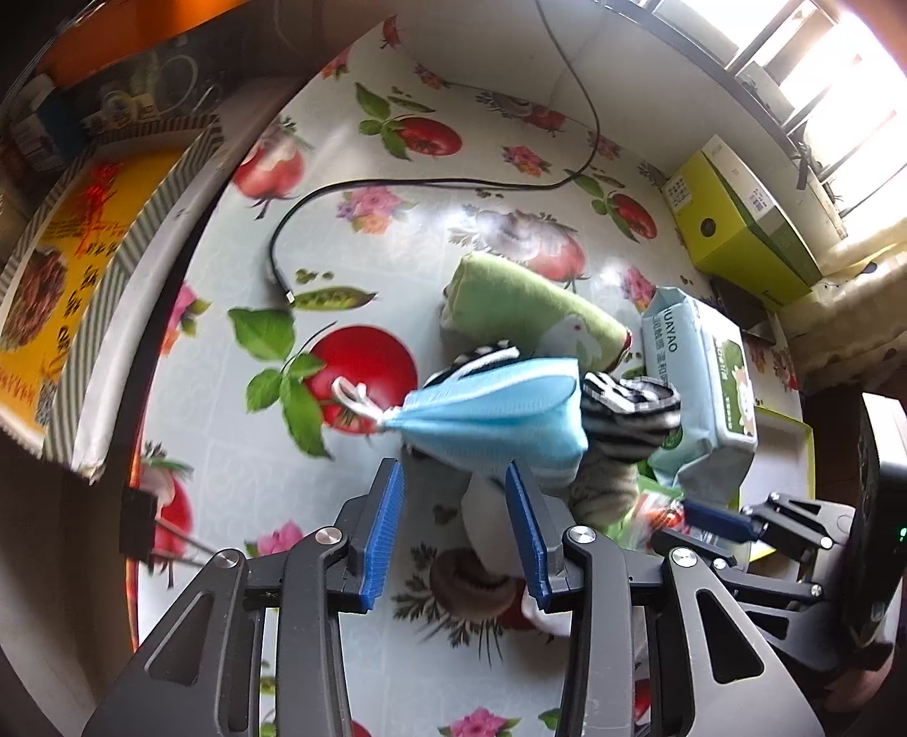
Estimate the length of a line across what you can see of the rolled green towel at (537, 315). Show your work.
Real size ~ 4.5 cm
Edges: (520, 351), (554, 283)
Size in the image = sqrt((554 - 520)**2 + (351 - 283)**2) = 76 px
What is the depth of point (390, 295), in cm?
22.0
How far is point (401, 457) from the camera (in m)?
0.19
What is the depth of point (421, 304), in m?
0.22
